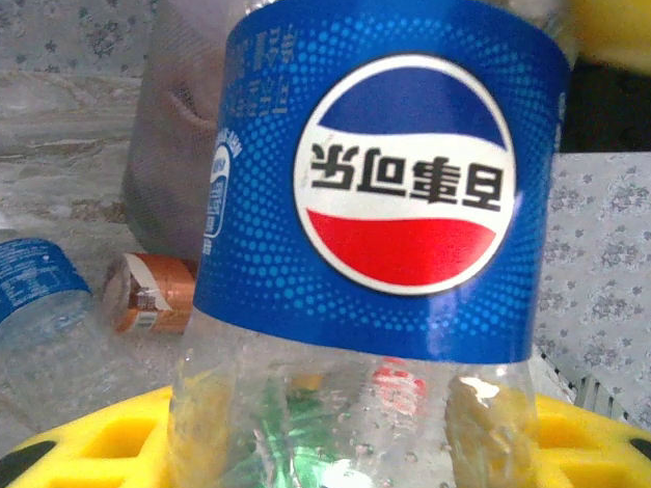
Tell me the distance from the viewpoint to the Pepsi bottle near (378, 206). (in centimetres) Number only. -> 5.5
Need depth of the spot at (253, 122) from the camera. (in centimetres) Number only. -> 6.2
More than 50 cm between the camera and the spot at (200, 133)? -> Nope.
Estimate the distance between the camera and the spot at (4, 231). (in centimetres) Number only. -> 27.5
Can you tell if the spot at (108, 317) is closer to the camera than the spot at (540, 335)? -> Yep.
